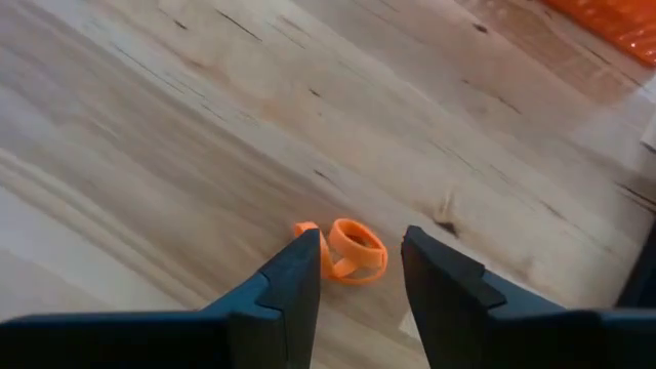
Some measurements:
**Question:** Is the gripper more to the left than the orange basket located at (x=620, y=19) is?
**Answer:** yep

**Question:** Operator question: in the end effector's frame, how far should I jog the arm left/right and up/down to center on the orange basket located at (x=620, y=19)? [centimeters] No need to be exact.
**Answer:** 11 right, then 7 up

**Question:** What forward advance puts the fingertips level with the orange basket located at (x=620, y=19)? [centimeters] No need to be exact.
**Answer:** 6

